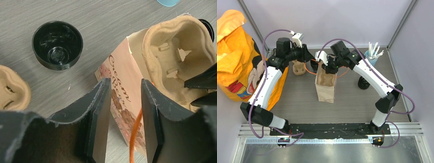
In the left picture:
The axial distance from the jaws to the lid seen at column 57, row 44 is 20.5cm.
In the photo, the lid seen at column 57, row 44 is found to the left of the gripper.
